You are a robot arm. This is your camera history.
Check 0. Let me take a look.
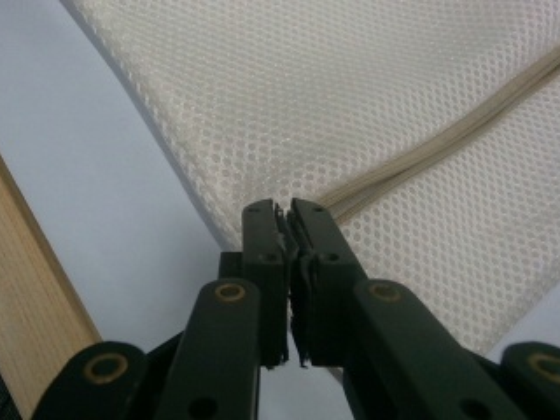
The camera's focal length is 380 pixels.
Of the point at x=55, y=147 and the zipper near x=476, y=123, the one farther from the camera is the zipper near x=476, y=123.
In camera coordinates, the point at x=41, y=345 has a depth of 4.9 inches.
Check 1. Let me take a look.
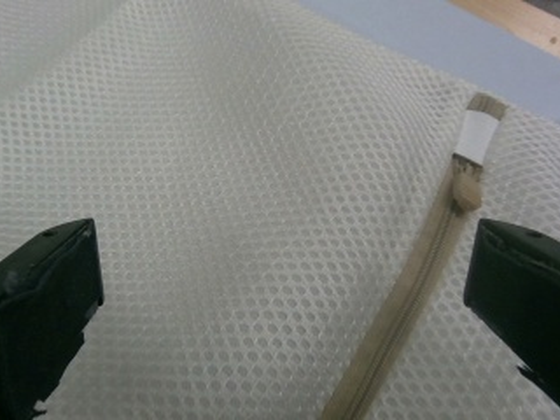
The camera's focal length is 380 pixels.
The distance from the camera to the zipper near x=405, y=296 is 5.1 inches.
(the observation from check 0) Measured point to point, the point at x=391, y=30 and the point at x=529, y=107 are 2.8 inches apart.
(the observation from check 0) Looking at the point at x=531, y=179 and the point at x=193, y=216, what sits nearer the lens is the point at x=193, y=216.
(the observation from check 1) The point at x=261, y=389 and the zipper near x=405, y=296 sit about 2.2 inches from each other.
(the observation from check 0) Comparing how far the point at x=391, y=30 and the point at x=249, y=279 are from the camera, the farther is the point at x=391, y=30.
